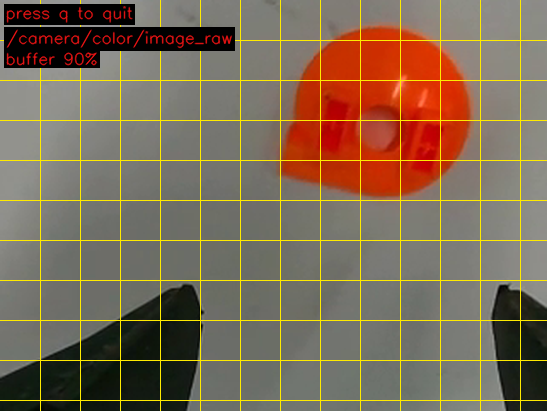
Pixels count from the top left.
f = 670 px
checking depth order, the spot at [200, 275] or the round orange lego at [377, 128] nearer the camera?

the round orange lego at [377, 128]

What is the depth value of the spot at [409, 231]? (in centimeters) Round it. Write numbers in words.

nineteen centimetres

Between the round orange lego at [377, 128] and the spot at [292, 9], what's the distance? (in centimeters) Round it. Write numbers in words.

four centimetres

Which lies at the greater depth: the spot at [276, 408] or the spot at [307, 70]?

the spot at [276, 408]

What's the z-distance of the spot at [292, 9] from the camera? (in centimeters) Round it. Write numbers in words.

seventeen centimetres

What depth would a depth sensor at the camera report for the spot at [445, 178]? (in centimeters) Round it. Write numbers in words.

eighteen centimetres

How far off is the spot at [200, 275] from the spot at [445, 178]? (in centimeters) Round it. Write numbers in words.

eight centimetres

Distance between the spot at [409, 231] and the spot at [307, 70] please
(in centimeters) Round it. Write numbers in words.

five centimetres

